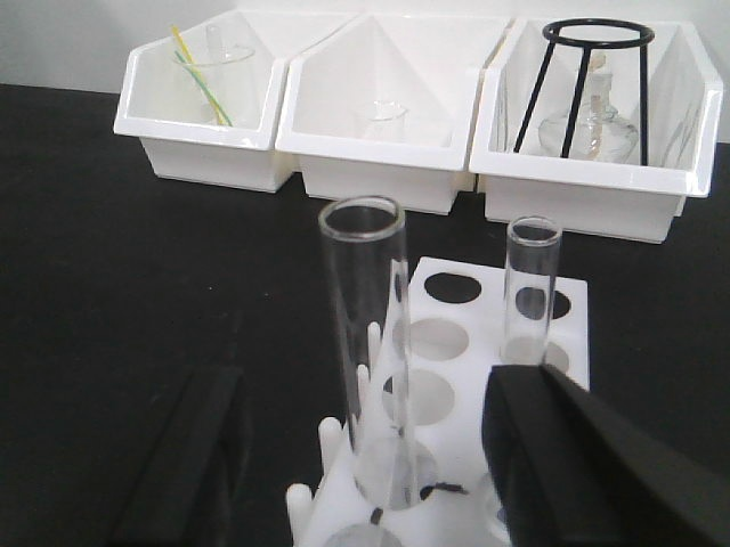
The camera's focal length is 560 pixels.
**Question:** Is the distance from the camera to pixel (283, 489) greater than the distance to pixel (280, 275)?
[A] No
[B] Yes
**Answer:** A

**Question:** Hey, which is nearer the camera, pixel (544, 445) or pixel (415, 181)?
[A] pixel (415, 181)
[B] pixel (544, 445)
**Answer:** B

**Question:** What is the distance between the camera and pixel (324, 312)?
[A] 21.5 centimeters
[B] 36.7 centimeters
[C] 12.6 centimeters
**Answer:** B

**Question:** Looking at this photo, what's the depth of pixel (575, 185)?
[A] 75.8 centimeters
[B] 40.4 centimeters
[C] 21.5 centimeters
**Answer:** B

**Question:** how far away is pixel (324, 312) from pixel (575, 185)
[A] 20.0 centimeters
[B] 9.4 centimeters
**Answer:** A

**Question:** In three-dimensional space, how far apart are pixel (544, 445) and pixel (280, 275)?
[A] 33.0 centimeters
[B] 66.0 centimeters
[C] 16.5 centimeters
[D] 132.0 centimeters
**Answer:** A

